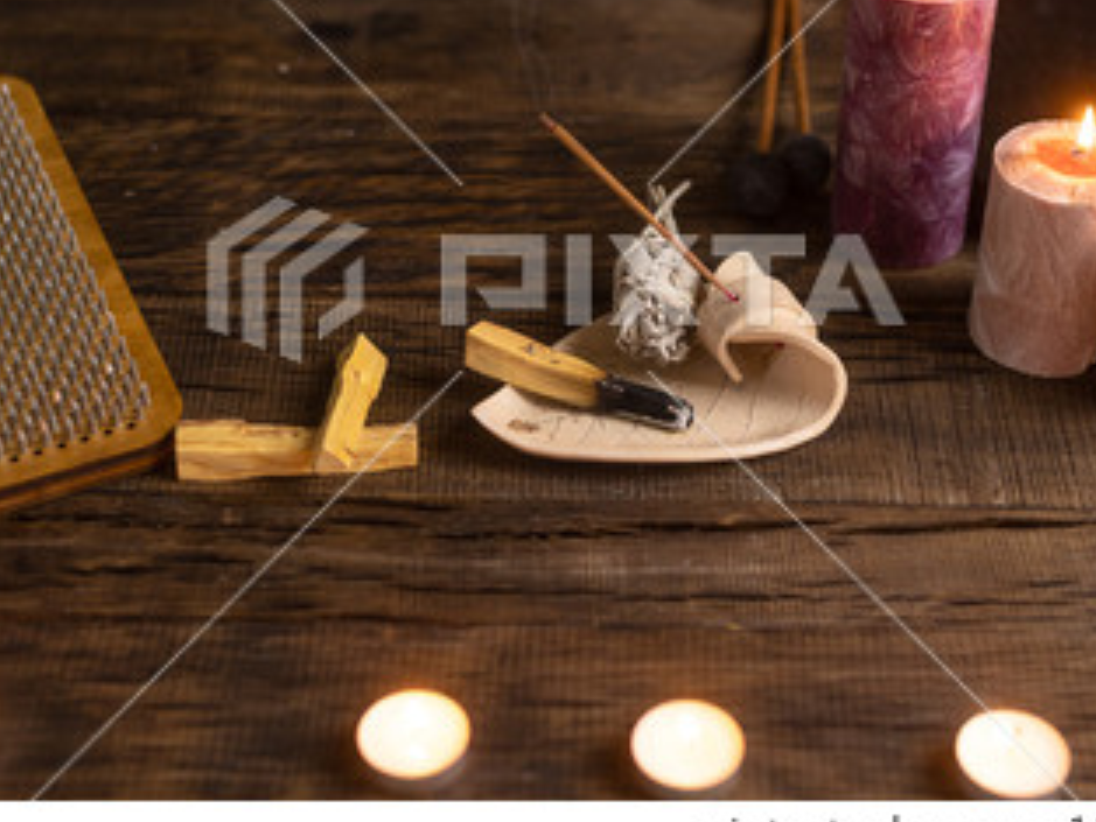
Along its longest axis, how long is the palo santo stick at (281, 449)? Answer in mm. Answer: 91 millimetres end to end.
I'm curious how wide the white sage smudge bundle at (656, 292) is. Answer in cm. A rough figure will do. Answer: Best guess: 3 centimetres.
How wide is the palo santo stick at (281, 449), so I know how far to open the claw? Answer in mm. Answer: Around 17 millimetres across.
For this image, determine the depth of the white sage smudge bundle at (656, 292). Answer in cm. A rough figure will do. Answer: I'd say 102 centimetres.
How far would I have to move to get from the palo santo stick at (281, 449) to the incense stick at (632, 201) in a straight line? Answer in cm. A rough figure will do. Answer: 17 centimetres or so.
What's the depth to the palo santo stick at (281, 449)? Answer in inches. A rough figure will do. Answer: Roughly 39 inches.
